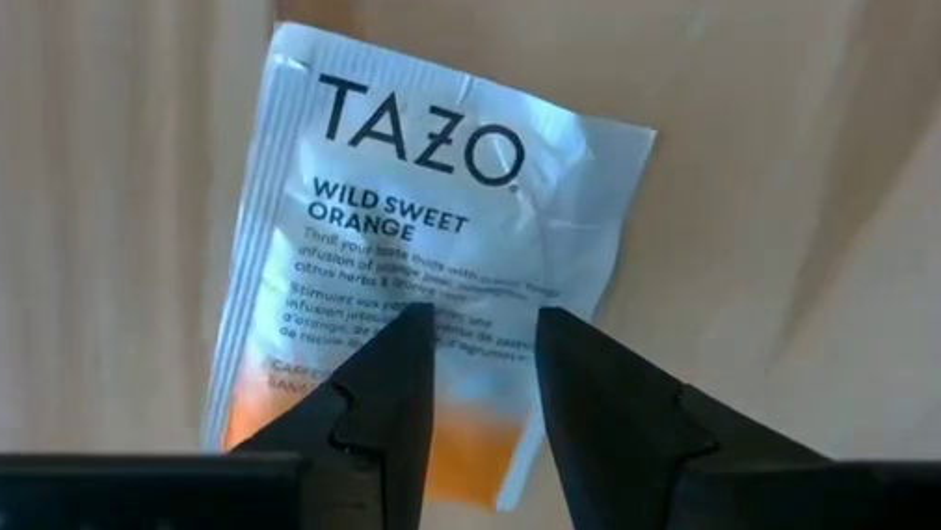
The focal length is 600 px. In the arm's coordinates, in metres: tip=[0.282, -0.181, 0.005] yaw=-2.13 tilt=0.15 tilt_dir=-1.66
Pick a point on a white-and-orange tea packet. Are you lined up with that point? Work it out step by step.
White-and-orange tea packet: at (437, 211)
Where the gripper would land: (497, 337)
Offset right in the picture ≈ -0.010 m
Offset up in the picture ≈ 0.024 m
Picture right, in the arm's axes = (cos(yaw), sin(yaw)) = (cos(-2.13), sin(-2.13)) = (-0.531, -0.848)
Picture up, in the arm's axes = (-sin(yaw), cos(yaw)) = (0.848, -0.531)
Move = offset right × picture right + offset up × picture up = -0.010 × (-0.531, -0.848) + 0.024 × (0.848, -0.531) = (0.026, -0.004) m
Goal = tip + move = (0.282, -0.181) + (0.026, -0.004) = (0.308, -0.185) m
Length of the move = √(0.026² + (-0.004)²) = 0.026 m
Lined up (within 0.02 m)? 0.026 ≥ 0.02, so no
